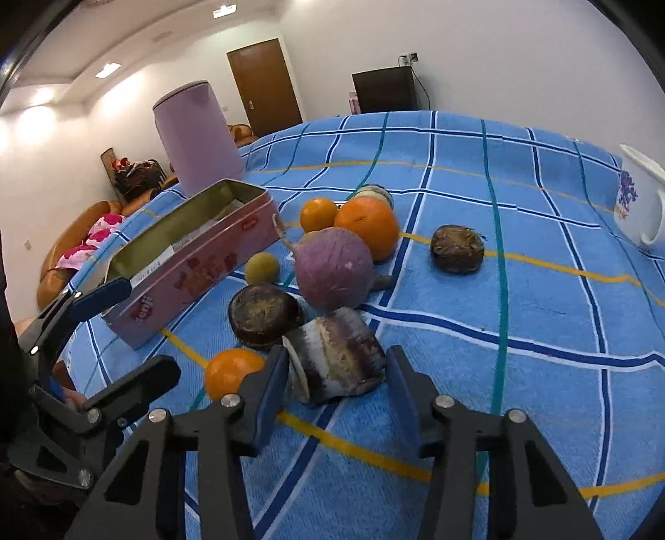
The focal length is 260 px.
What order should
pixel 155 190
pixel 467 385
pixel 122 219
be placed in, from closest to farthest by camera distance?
pixel 467 385 < pixel 122 219 < pixel 155 190

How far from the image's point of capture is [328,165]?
356mm

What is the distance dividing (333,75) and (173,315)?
3.118m

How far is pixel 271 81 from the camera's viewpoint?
308.1 cm

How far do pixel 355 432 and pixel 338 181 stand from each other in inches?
11.49

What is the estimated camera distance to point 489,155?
0.263 m

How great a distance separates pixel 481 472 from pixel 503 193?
0.260 metres

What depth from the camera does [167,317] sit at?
0.191 m

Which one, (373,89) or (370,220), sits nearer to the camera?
(370,220)

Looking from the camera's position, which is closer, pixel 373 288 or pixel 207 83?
pixel 373 288

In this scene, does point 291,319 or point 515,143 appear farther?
point 515,143

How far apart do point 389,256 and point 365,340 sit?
91 mm

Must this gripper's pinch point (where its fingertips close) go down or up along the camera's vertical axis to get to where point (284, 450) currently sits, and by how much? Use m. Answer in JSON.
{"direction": "down", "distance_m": 0.044}

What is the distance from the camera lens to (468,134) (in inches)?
10.88

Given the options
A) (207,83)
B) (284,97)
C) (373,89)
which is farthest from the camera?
(284,97)

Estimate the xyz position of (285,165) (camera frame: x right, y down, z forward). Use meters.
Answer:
(-0.087, -0.211, 0.407)

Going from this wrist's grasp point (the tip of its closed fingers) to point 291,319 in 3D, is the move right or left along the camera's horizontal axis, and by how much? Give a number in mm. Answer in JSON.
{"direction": "left", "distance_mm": 27}

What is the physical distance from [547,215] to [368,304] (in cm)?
20.9

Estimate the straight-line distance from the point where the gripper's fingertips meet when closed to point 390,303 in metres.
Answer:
0.048

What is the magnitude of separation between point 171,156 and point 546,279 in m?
0.574

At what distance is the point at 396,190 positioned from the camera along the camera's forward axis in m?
0.261

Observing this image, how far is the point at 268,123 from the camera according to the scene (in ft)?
11.617

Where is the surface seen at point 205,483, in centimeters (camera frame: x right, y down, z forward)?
(-3.0, 4.6, 4.0)

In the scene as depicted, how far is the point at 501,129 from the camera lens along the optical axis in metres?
0.253

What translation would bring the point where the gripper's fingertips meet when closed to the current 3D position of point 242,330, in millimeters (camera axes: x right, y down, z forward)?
(-54, -11, 8)

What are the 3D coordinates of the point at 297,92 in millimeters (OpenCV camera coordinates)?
(-622, -3201, 3286)

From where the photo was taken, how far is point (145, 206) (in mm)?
436
